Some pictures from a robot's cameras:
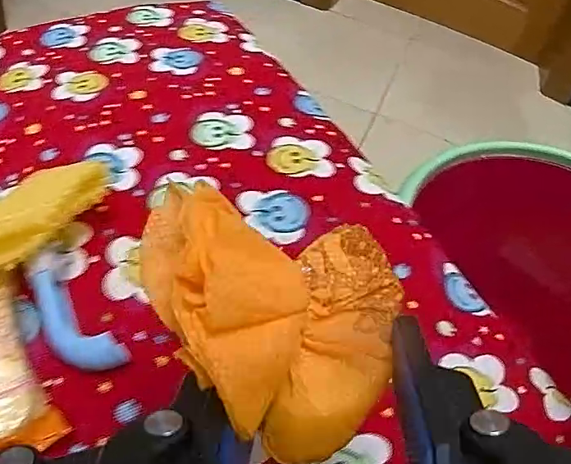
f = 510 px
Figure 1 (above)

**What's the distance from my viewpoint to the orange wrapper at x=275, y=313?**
about 9.7 cm

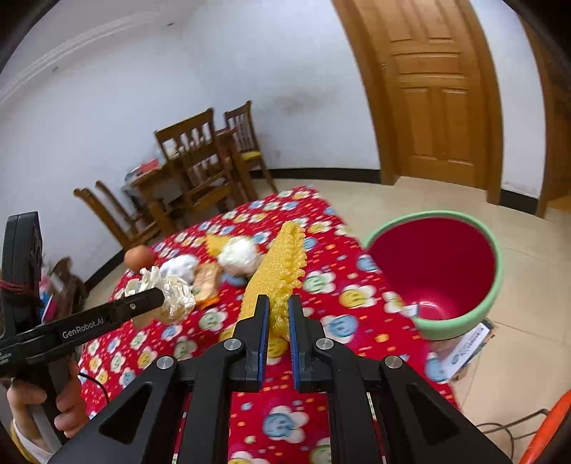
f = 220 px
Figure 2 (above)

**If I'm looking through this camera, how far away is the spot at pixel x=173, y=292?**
about 18.4 cm

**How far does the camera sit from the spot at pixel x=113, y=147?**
about 171.5 cm

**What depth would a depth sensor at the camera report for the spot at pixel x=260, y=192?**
about 220.4 cm

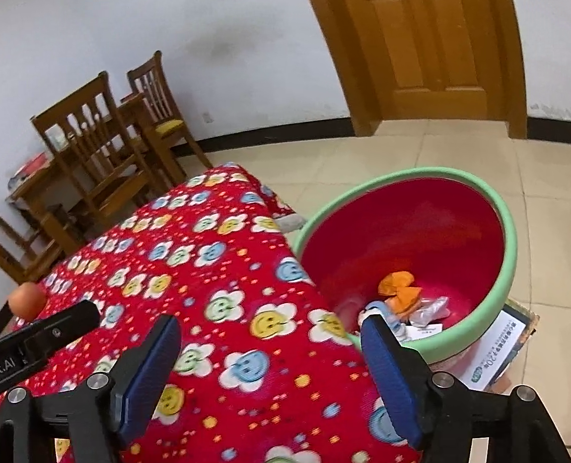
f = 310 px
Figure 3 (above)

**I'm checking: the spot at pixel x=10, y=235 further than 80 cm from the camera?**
yes

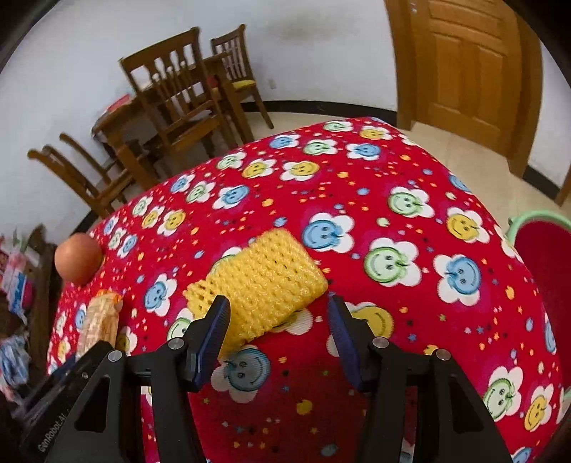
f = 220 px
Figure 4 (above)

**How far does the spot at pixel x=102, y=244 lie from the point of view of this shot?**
about 24.9 cm

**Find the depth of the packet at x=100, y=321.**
about 12.4 cm

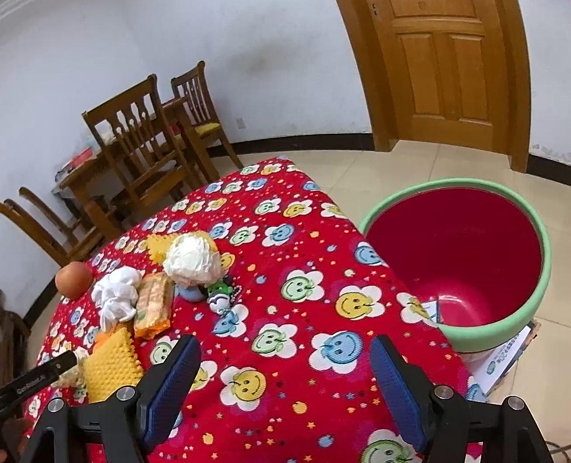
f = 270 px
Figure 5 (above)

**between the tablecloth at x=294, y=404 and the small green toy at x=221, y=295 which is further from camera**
the small green toy

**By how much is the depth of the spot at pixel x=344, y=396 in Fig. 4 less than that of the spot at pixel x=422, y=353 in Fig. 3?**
12.2 cm

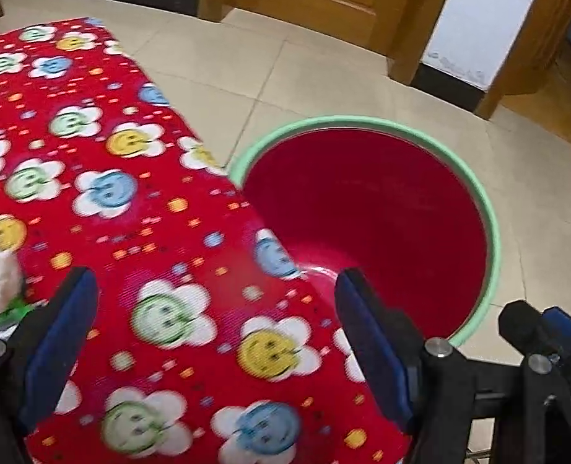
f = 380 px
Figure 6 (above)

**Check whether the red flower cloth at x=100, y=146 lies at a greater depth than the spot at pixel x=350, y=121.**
no

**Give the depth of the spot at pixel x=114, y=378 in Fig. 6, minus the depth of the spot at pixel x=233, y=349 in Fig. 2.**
8.1 cm

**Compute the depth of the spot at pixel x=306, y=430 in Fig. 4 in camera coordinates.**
about 8.2 cm

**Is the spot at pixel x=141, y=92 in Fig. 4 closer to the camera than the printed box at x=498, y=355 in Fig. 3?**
no

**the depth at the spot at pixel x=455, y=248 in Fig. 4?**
about 11.6 cm

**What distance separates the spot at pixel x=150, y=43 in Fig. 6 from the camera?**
about 126.6 cm

